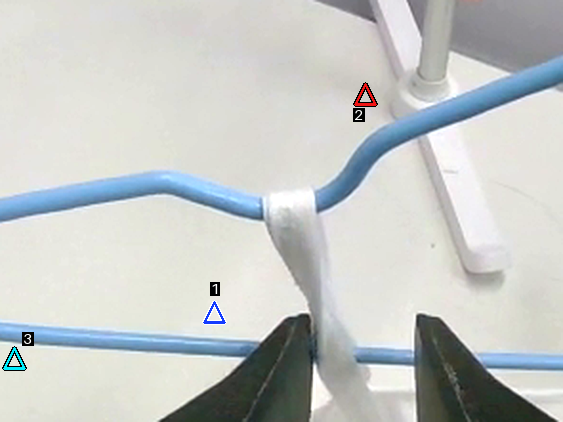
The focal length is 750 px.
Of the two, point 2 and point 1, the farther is point 2.
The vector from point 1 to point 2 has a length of 0.257 metres.
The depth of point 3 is 0.517 metres.
